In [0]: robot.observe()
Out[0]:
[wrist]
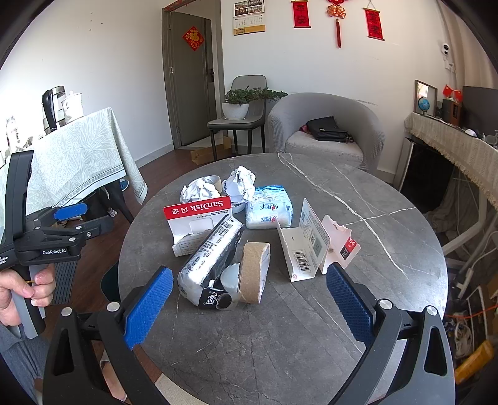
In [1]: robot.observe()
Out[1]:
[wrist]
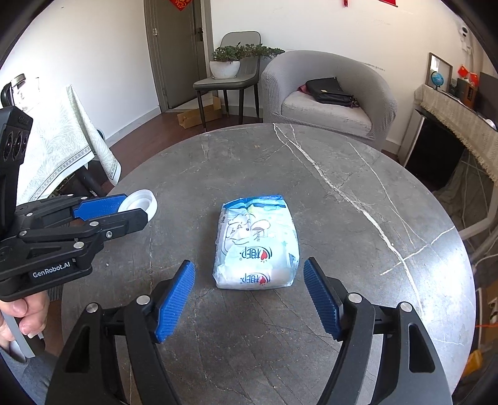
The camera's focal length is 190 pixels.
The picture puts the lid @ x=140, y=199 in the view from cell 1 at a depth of 16 centimeters.
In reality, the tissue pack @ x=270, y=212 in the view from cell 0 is 6 centimeters wide.
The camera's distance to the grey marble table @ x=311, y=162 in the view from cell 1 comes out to 23 centimeters.
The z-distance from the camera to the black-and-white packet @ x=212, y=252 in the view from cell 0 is 14 centimeters.
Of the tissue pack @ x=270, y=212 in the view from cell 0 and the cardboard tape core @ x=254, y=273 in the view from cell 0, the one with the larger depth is the tissue pack.
